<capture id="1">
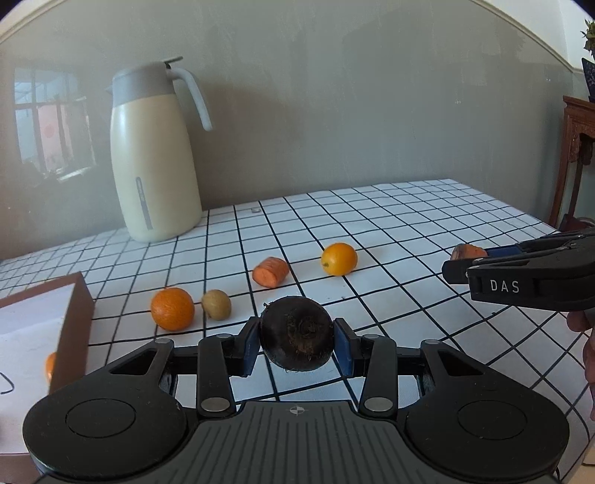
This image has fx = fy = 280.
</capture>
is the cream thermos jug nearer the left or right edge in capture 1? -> left
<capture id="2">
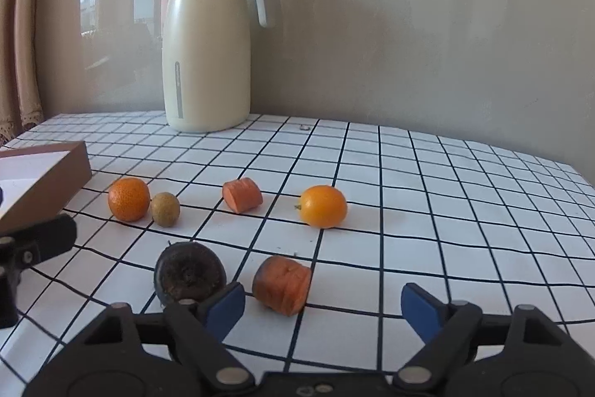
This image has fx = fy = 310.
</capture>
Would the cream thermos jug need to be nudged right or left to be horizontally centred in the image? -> right
